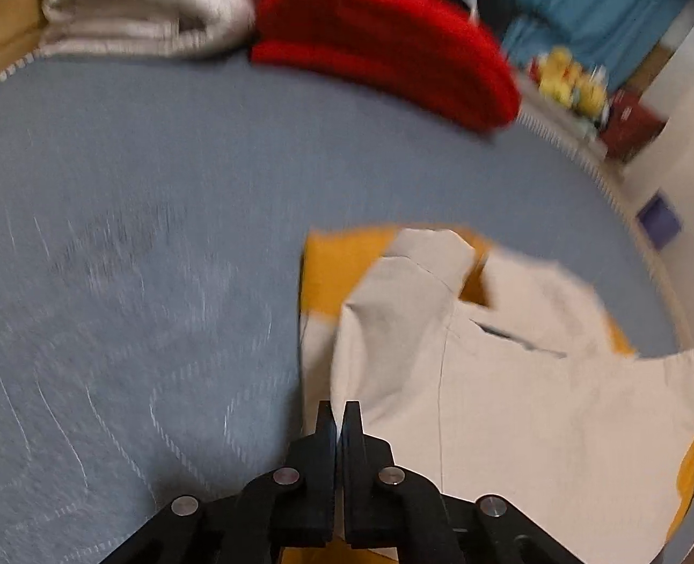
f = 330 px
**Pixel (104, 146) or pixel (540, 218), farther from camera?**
pixel (540, 218)

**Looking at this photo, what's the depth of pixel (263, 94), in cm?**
46 centimetres

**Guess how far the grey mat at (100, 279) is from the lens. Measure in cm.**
22 centimetres

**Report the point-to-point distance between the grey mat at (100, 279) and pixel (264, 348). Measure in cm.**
15 centimetres

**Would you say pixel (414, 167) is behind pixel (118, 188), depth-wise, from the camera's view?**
yes

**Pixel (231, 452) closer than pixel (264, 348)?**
yes

